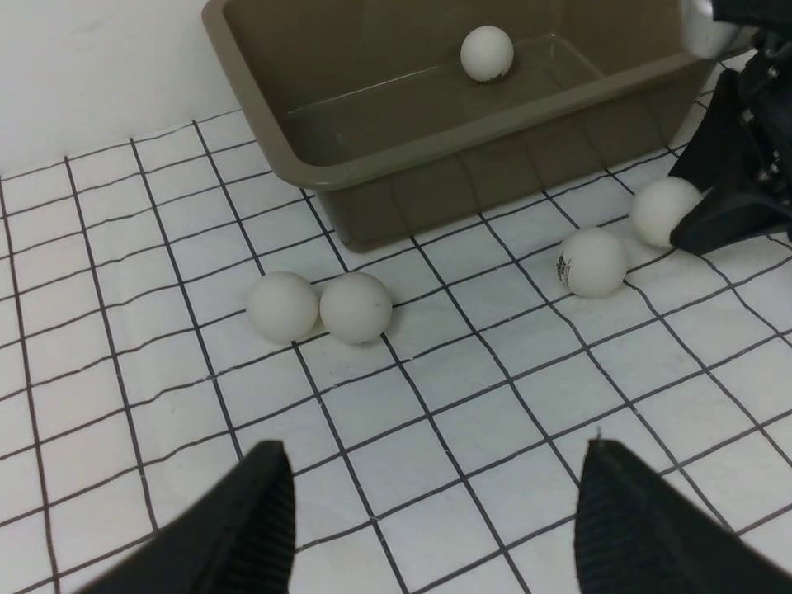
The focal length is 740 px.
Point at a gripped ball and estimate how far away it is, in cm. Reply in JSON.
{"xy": [660, 209], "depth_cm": 42.6}
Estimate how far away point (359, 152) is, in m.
0.531
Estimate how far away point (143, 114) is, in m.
0.560
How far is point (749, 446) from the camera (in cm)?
37.5
